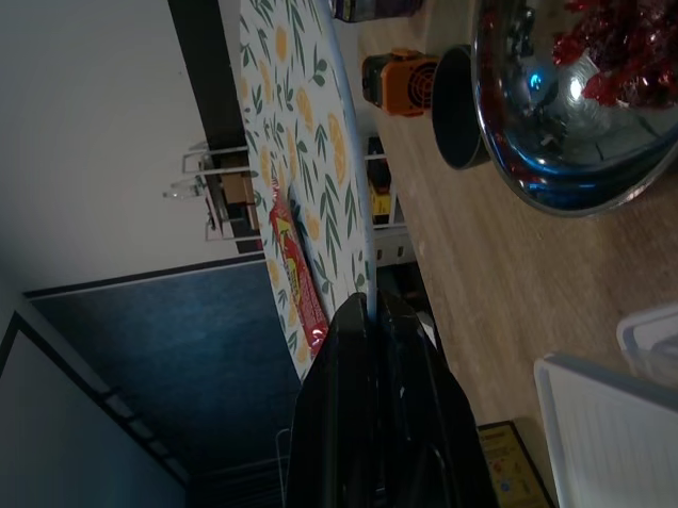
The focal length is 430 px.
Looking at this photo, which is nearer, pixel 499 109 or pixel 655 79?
pixel 655 79

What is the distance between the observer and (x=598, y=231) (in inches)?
10.84

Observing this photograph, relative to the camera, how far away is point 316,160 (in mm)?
143

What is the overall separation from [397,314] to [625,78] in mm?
210

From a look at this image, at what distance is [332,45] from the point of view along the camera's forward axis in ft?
0.325

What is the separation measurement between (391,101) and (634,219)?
27.3 centimetres

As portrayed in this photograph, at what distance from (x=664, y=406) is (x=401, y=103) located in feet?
1.184

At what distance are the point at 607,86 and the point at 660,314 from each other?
0.403 ft

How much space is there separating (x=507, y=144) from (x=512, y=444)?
0.310 meters

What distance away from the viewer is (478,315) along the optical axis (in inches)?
18.91

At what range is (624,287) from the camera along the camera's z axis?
0.863 feet

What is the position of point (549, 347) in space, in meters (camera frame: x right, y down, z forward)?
(0.174, 0.077, 0.346)

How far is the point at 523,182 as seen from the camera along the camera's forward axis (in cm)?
26.0

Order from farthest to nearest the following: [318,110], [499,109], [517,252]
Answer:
1. [517,252]
2. [499,109]
3. [318,110]

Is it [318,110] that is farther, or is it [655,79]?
[655,79]

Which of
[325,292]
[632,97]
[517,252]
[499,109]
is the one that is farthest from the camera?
[517,252]

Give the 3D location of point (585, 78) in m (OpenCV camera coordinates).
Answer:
(0.138, -0.099, 0.234)

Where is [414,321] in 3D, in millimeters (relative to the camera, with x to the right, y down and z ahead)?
(15, 13, 85)

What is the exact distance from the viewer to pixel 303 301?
7.43 inches

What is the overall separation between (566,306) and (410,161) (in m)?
0.384

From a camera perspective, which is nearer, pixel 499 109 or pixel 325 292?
pixel 325 292

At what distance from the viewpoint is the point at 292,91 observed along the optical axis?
15.1 cm

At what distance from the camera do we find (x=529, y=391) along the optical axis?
0.385 metres
